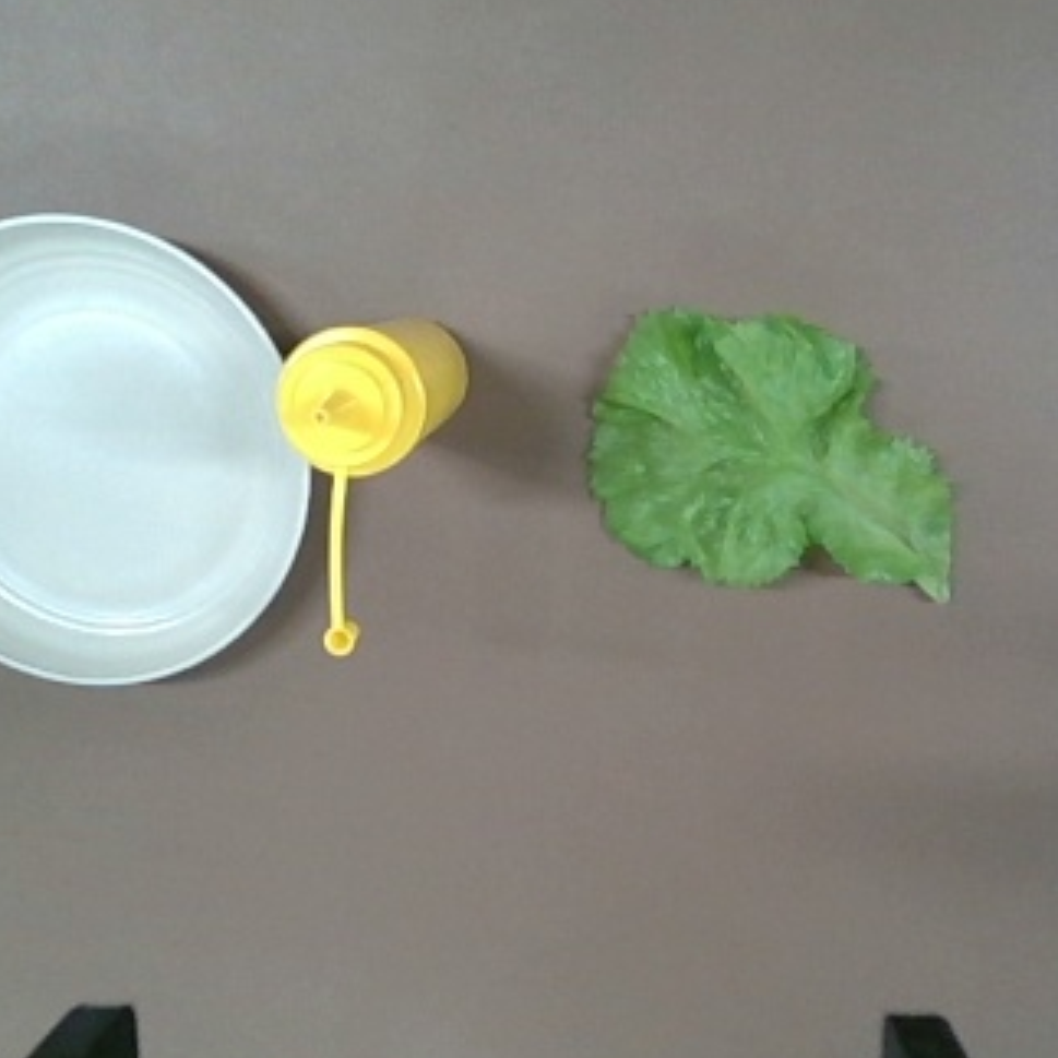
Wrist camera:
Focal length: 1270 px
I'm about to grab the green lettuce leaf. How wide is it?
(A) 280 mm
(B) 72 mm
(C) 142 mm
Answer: (C)
